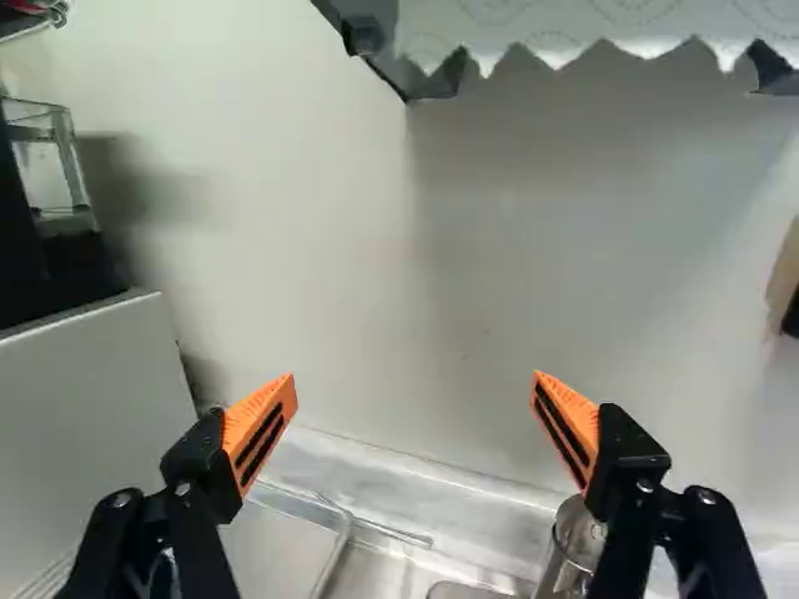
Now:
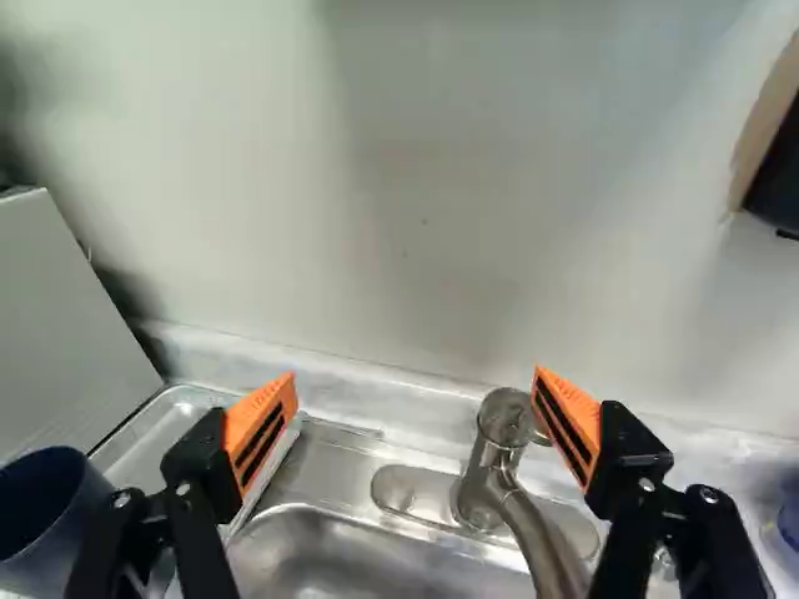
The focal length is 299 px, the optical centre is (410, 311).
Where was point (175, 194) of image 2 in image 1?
[266, 297]
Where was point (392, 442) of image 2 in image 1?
[444, 553]
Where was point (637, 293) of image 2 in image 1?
[695, 405]
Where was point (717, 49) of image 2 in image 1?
[742, 212]
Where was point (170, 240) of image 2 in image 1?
[250, 334]
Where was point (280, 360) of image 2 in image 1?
[327, 450]
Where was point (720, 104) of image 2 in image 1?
[750, 252]
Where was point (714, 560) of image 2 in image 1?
on the gripper
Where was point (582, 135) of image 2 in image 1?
[632, 272]
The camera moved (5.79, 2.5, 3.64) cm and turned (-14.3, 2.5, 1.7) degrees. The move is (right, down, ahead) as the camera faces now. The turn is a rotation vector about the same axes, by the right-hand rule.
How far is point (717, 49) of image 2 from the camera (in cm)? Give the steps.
Match in image 1: (742, 212)
Lens distortion: too large to triangulate
Depth ≈ 18.0 cm
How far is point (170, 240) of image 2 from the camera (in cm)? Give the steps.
Match in image 1: (250, 334)
Lens distortion: small
Without the rotation = (250, 334) rotated by (14.3, -2.5, -1.7) degrees = (231, 264)
Disparity in x = 231 − 170 = 61 px
Pixels from centre = 231 − 410 = -179 px
Depth = (focal length × move right − pixels from centre × move ahead) / disparity = (299 × 5.79 − (-179) × 3.64) / 61 = (1731.21 − (-651.56)) / 61 = 2382.77 / 61 = 39.1 cm
